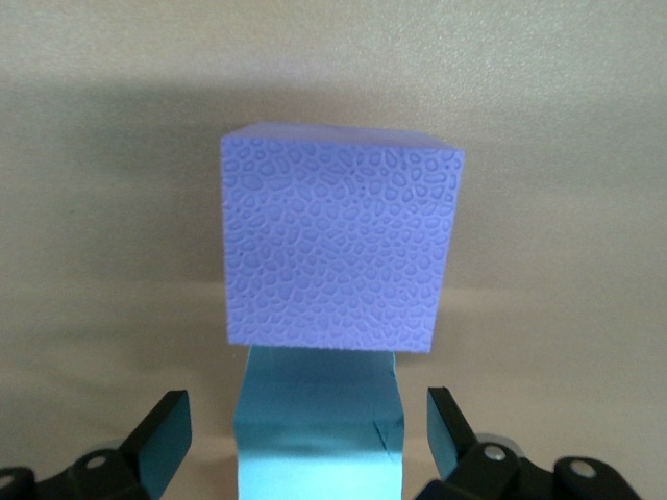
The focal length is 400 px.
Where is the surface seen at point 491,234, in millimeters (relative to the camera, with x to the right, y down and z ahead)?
(65, -7, 168)

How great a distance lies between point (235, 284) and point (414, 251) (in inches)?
1.90

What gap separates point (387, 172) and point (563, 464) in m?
0.084

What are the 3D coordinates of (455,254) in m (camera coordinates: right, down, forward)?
(0.051, 0.001, 0.171)

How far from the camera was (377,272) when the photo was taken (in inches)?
4.20

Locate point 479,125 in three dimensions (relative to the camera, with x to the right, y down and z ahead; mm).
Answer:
(55, -48, 152)

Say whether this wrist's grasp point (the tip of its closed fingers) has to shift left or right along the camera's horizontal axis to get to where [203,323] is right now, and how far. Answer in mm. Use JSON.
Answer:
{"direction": "left", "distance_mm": 50}

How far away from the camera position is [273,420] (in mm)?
128

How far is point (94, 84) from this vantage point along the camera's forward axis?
0.147m

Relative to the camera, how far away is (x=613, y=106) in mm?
150

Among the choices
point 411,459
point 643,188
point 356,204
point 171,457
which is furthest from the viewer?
point 411,459

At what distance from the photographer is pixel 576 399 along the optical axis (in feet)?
0.656

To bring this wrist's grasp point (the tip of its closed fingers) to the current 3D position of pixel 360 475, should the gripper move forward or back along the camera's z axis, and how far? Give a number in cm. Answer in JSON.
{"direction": "back", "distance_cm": 3.3}

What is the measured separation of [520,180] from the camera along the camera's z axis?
160 mm

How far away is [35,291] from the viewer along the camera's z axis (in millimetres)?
178

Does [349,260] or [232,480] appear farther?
[232,480]

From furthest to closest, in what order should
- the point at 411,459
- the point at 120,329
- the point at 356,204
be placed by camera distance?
1. the point at 411,459
2. the point at 120,329
3. the point at 356,204

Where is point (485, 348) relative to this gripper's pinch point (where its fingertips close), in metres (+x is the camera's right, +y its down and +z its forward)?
(0.081, -0.014, 0.025)

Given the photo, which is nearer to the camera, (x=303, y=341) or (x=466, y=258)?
(x=303, y=341)

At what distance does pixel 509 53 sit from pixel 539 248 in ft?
0.258

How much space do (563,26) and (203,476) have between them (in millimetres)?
265

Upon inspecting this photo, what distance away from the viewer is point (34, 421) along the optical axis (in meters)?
0.206

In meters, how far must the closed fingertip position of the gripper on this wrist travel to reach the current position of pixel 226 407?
0.061

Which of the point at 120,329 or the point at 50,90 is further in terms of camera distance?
the point at 120,329

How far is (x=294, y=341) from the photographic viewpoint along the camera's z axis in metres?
0.115

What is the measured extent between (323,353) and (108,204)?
0.348 feet
